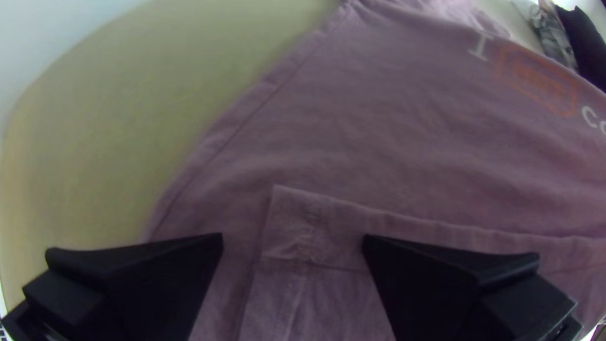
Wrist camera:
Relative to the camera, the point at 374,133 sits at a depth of 0.137 meters.
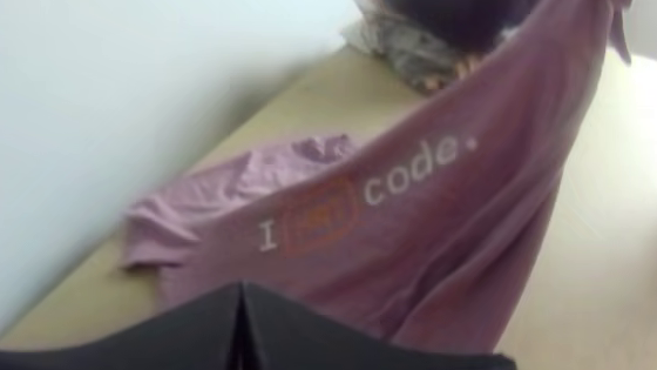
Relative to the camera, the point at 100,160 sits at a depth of 0.546 meters.
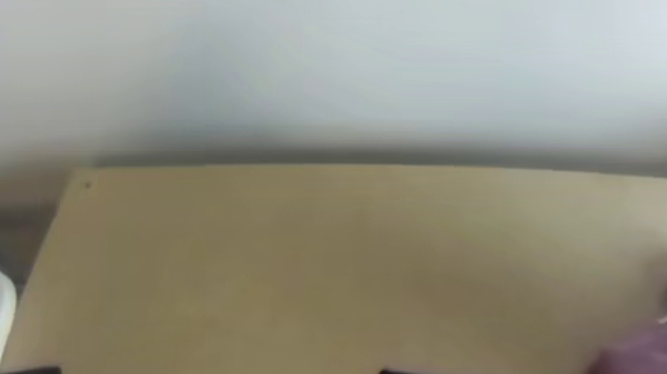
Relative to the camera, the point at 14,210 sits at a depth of 0.749 meters.
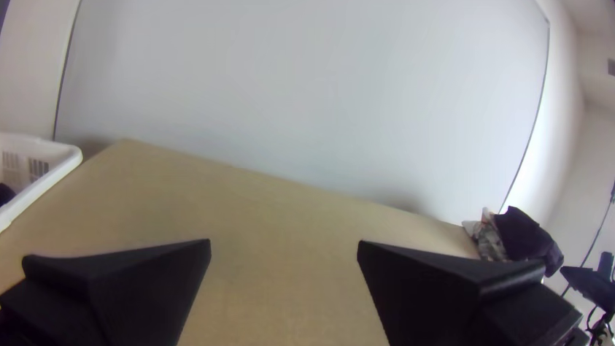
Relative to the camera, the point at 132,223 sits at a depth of 0.228 meters.
